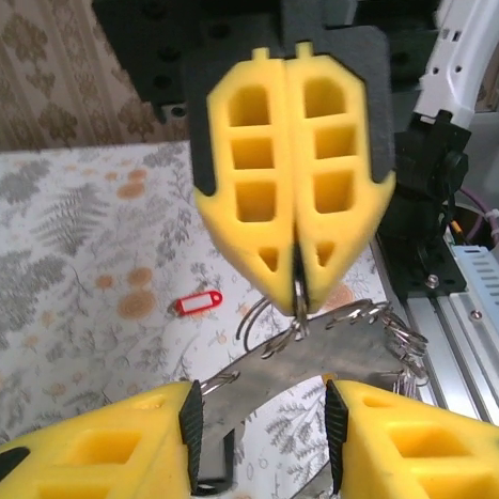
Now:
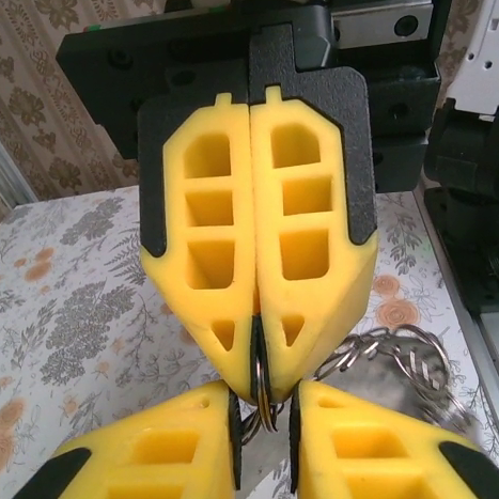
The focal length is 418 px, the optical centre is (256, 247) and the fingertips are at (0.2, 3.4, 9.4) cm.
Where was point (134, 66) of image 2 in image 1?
[166, 16]
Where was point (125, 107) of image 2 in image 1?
[155, 57]
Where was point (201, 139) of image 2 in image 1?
[241, 91]
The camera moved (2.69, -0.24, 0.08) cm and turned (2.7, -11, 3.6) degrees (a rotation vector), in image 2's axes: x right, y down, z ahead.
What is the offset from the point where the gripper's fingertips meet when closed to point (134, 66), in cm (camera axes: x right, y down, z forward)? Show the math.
Match in image 1: (166, 16)
Lens distortion: small
With the camera's turn undone = (166, 16) rotated by (-2.7, 11, -3.6) degrees = (236, 50)
Shift in x = 236 - 134 = 102 px
Pixels from centre = 236 - 256 = -20 px
Depth = (focal length * move right - pixels from centre * move ahead) / shift = (418 * 2.69 - (-20) * 0.08) / 102 = (1124.42 - (-1.6)) / 102 = 1126.02 / 102 = 11.0 cm
Right of the camera = (x - centre x) * depth / focal length = (134 - 256) * 11.0 / 418 = -3.2 cm
Down from the camera = (y - centre y) * depth / focal length = (66 - 247) * 11.0 / 418 = -4.8 cm
From the fingertips = (right, down, depth) - fingertips = (-3.2, -4.8, 11.0) - (0.2, 3.4, 9.4) = (-3.4, -8.2, 1.6) cm
Between the fingers? no
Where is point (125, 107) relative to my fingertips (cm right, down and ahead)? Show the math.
Match in image 1: (155, 57)
Lens distortion: small
With the camera's turn undone = (155, 57) rotated by (-2.7, 11, -3.6) degrees = (228, 89)
Shift in x = 228 - 125 = 103 px
Pixels from centre = 228 - 256 = -28 px
Depth = (focal length * move right - pixels from centre * move ahead) / shift = (418 * 2.69 - (-28) * 0.08) / 103 = (1124.42 - (-2.24)) / 103 = 1126.66 / 103 = 10.9 cm
Right of the camera = (x - centre x) * depth / focal length = (125 - 256) * 10.9 / 418 = -3.4 cm
Down from the camera = (y - centre y) * depth / focal length = (107 - 247) * 10.9 / 418 = -3.7 cm
From the fingertips = (right, down, depth) - fingertips = (-3.4, -3.7, 10.9) - (0.2, 3.4, 9.4) = (-3.6, -7.1, 1.5) cm
Between the fingers? no
